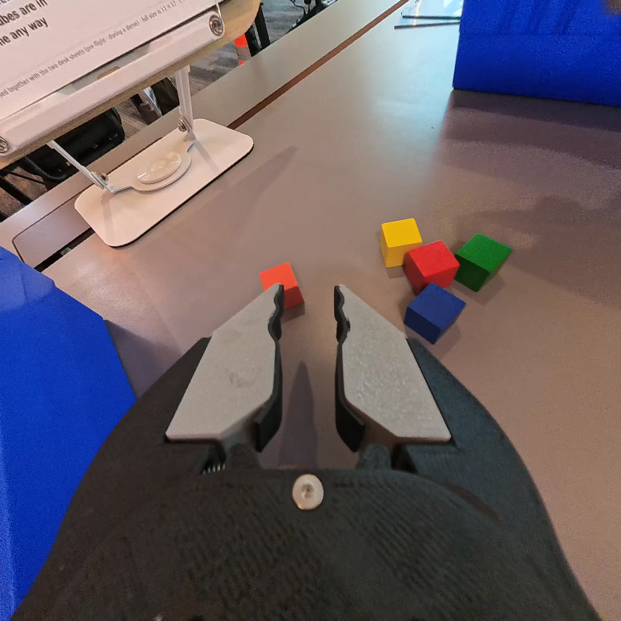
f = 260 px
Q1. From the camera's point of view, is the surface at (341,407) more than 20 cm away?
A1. no

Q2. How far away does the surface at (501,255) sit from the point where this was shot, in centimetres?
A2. That's 17.2 cm.

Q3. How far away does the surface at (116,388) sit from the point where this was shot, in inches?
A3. The surface at (116,388) sits about 7.2 in away.

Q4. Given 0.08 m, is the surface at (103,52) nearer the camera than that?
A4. no

